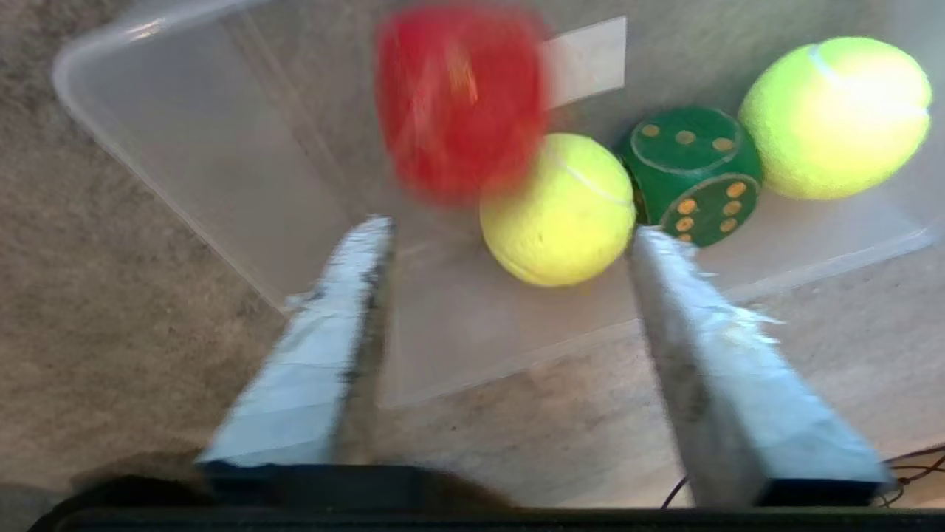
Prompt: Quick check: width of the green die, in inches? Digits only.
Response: 1.9

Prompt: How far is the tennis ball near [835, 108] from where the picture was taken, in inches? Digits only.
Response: 6.8

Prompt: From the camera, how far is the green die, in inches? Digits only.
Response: 7.5

